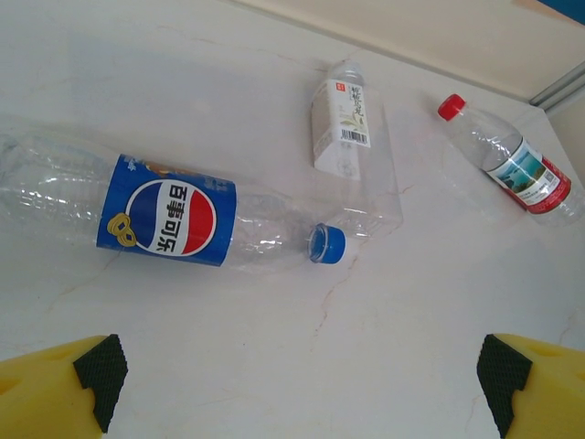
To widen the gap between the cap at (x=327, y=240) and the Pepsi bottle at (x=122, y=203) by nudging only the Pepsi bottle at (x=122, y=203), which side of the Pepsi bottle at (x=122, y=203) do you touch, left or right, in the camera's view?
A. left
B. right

B.

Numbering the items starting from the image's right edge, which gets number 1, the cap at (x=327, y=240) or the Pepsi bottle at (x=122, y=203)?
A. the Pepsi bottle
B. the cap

B.

